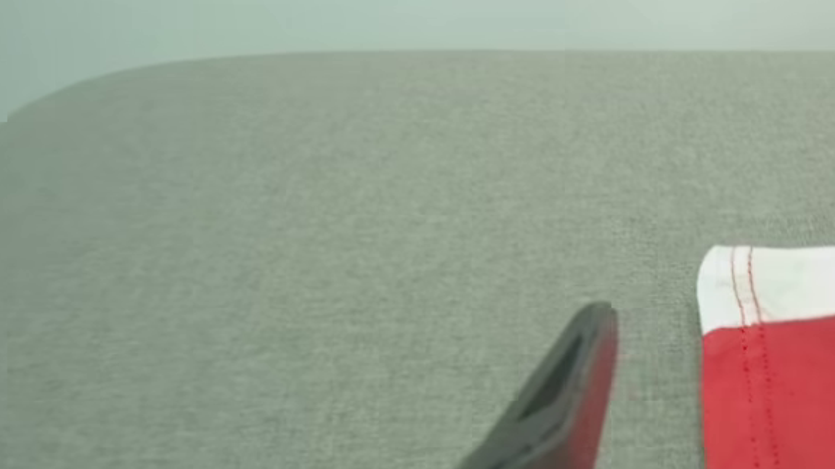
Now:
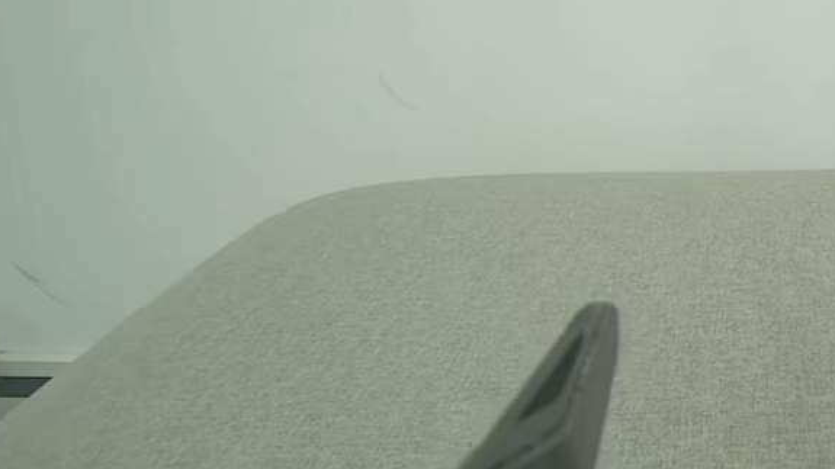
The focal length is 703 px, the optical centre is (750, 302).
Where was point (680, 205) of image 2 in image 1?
[536, 93]
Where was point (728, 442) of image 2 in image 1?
hidden
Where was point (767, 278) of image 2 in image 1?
[641, 185]
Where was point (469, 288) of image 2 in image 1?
[264, 203]
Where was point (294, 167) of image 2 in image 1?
[60, 44]
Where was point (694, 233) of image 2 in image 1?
[553, 128]
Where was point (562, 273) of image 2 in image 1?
[386, 182]
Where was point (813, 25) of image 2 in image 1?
out of view
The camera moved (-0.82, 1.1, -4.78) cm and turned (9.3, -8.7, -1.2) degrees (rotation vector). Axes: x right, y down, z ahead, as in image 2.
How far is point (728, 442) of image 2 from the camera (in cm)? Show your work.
In image 1: hidden, so can't triangulate
Depth ≈ 25.1 cm
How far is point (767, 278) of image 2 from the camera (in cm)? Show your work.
In image 1: (641, 185)
Lens distortion: small
Corrected for the turn = (641, 185) rotated by (-9.3, 8.7, 1.2) degrees = (751, 300)
Parallax in y = 300 − 278 = 22 px
Pixels from centre = 300 − 302 = -2 px
Depth = (focal length × move down − pixels from centre × move ahead) / parallax = (703 × 1.1 − (-2) × (-4.78)) / 22 = (773.3 − 9.56) / 22 = 763.74 / 22 = 34.7 cm
